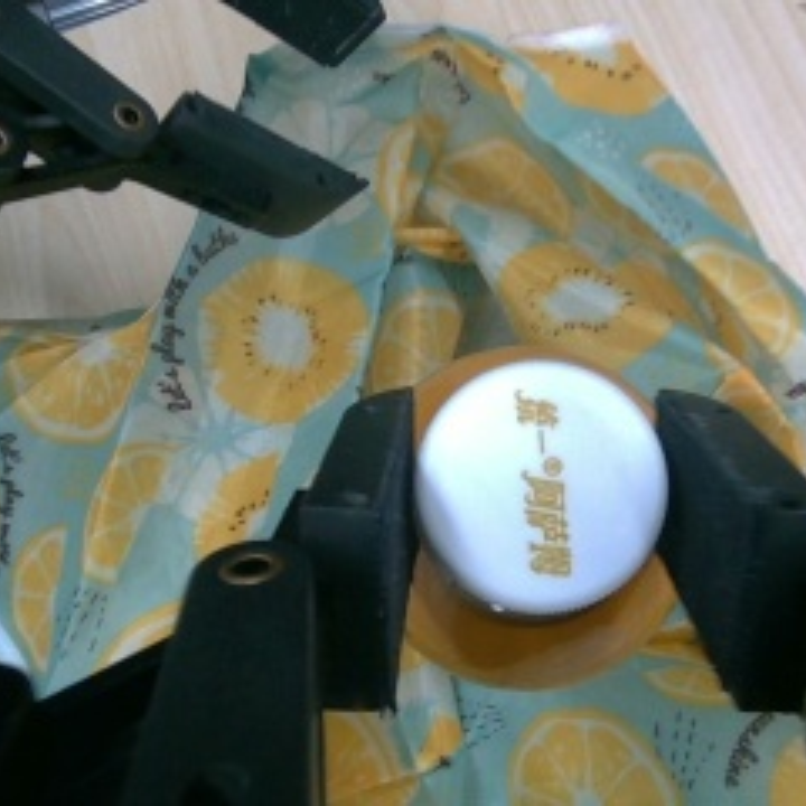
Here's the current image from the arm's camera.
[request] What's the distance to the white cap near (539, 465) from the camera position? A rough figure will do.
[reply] about 9 centimetres
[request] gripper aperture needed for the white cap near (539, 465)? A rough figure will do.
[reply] about 3 centimetres
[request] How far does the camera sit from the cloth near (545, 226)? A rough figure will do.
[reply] about 20 centimetres
